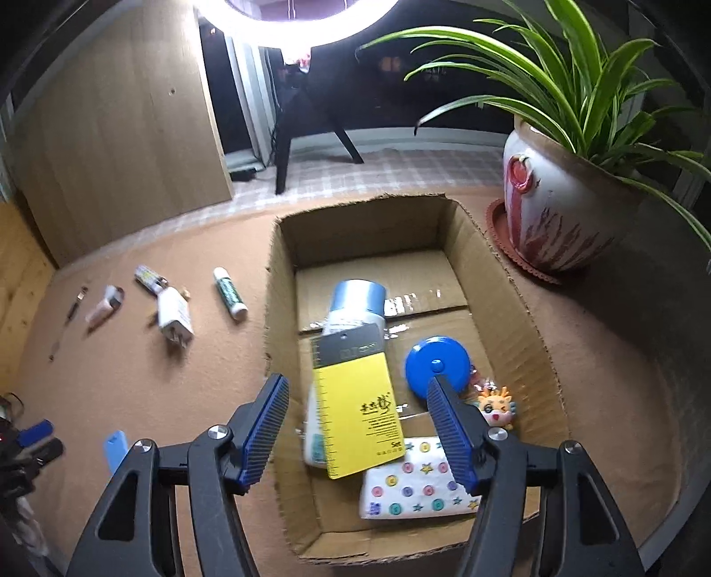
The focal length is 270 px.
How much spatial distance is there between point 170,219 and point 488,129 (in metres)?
0.646

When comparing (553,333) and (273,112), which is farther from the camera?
(273,112)

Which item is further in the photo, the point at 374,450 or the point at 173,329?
the point at 173,329

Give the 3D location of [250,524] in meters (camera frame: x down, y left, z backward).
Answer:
(0.165, 0.081, -0.148)

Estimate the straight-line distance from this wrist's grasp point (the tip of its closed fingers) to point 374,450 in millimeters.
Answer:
54

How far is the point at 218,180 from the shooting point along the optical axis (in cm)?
35.1

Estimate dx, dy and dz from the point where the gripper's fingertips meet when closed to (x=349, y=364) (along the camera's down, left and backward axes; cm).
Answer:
(0.2, 0.6, -5.2)

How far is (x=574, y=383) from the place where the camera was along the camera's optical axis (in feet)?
0.615

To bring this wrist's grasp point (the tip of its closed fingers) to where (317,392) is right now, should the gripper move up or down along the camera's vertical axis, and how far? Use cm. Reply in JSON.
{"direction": "down", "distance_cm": 2.0}

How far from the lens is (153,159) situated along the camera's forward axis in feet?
0.970

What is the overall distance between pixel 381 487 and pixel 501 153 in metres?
0.582

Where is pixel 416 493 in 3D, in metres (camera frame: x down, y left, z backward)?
(0.109, -0.035, -0.131)

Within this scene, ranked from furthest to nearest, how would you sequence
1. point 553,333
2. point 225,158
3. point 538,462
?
point 225,158 → point 553,333 → point 538,462

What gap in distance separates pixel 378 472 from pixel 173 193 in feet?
1.541

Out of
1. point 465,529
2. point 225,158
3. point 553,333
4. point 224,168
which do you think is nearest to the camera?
point 465,529

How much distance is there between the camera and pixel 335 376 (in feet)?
0.586

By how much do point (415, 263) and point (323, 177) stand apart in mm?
228

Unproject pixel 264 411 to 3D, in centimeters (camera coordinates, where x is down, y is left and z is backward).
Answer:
(3.7, 3.3, -8.9)

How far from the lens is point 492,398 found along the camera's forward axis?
16.7 cm

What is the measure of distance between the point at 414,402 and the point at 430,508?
0.272 ft

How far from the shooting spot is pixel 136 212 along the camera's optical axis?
34.9 cm

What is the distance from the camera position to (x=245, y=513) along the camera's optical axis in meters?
0.153

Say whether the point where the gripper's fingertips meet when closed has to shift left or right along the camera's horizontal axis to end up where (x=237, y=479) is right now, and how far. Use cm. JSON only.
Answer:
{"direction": "left", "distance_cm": 3.4}

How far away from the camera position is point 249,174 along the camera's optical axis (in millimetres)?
410

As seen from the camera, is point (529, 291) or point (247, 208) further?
point (247, 208)

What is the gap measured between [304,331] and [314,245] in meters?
0.085

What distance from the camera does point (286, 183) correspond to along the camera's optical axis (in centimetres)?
38.6
